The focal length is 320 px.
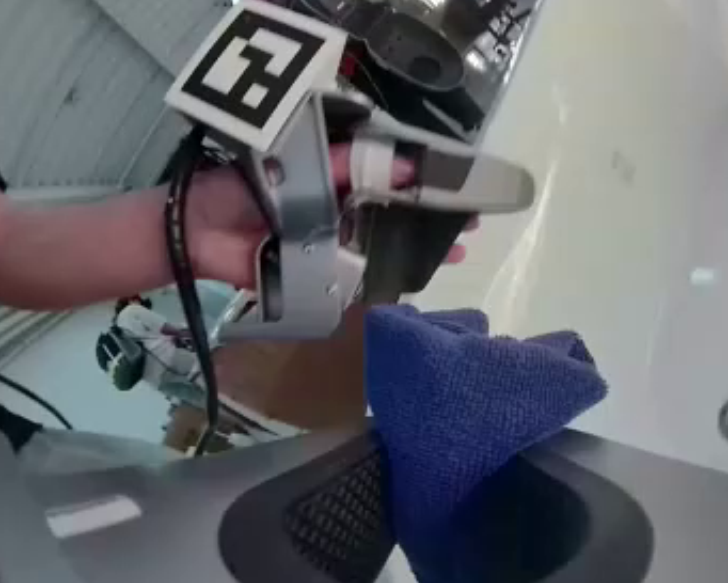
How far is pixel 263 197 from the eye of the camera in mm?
150

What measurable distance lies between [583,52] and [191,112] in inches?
22.49

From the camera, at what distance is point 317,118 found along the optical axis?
137 mm

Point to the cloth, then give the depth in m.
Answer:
[460, 423], 0.078 m

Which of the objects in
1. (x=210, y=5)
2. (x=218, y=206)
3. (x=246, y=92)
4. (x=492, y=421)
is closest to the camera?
(x=492, y=421)

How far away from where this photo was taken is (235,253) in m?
0.178

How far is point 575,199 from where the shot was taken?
390 mm

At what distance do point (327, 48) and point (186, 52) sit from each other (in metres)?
4.717

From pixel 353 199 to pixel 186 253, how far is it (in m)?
0.098

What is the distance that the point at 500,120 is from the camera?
36.1 centimetres

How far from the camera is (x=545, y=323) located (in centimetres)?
40.6

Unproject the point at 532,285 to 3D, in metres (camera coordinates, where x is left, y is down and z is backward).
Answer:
(-0.226, -0.006, -0.398)

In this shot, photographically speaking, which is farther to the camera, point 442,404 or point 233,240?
point 233,240

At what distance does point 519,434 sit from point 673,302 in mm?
602

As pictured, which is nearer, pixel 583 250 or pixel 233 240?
pixel 233 240

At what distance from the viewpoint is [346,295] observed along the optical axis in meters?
0.176

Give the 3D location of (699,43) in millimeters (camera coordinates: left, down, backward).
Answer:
(-667, -520, -322)

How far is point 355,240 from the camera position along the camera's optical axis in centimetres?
20.1
